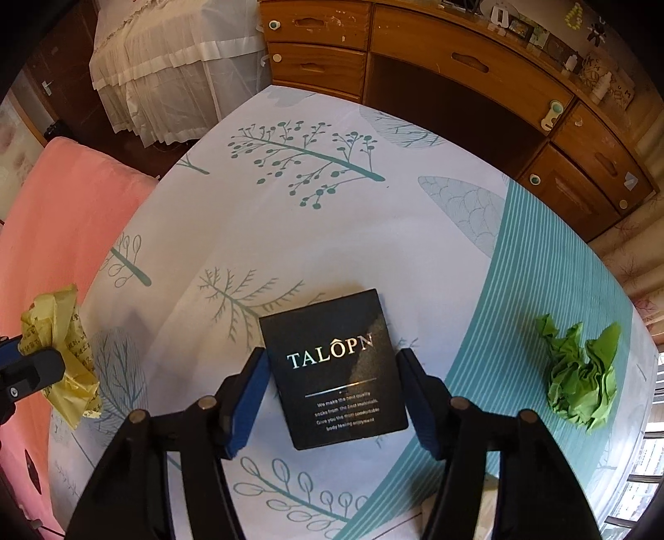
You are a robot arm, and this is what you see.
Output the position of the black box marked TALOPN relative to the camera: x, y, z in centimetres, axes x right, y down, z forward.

(0.2, 3.9, 11.4)

